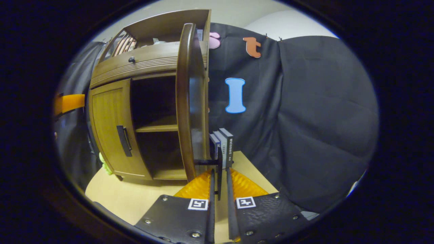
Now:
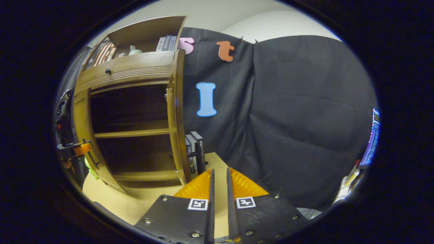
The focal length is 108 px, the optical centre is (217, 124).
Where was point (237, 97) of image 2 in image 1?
[266, 94]
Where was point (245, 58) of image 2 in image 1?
[273, 55]
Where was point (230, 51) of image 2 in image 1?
[257, 47]
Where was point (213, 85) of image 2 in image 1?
[242, 81]
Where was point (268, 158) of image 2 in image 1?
[293, 160]
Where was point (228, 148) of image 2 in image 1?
[254, 148]
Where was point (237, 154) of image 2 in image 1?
[261, 154]
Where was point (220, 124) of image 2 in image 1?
[249, 121]
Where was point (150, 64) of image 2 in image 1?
hidden
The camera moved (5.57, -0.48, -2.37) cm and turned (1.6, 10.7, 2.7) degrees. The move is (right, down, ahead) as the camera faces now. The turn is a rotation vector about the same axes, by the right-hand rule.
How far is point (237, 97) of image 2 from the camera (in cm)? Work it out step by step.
Same point in image 1: (266, 94)
Lens distortion: too large to triangulate
Depth by eye ≈ 76.3 cm
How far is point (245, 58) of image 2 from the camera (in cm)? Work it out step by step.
Same point in image 1: (273, 55)
Lens distortion: too large to triangulate
Depth by eye ≈ 73.5 cm
